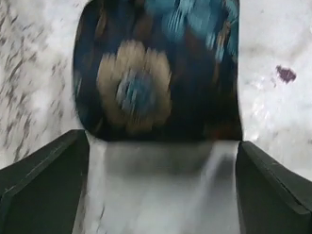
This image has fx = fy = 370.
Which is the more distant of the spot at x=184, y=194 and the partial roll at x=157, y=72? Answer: the spot at x=184, y=194
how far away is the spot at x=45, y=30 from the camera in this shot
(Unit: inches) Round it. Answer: 7 in
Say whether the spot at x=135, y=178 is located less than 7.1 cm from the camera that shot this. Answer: no
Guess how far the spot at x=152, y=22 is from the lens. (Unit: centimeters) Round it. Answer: 12 cm
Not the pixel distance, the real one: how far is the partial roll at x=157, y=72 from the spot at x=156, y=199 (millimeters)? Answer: 56 mm
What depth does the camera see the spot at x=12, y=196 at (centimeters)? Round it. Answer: 9 cm
